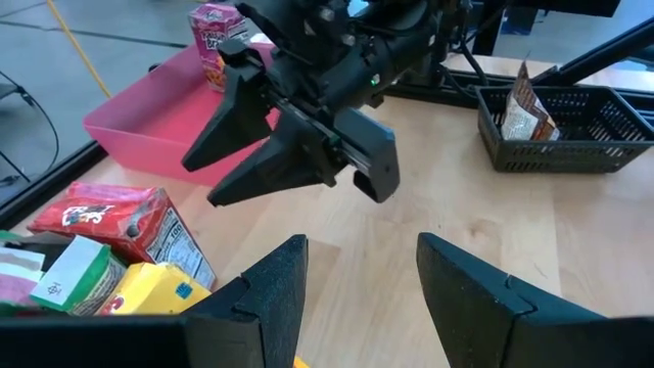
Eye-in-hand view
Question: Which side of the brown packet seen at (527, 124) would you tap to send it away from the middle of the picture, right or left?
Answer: left

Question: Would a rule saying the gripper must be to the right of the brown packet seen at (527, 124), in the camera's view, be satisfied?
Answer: no

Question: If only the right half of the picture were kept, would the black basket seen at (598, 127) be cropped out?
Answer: no

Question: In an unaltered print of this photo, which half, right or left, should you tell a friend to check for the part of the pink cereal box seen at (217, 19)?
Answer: left

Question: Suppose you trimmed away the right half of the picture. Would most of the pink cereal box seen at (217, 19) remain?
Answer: yes

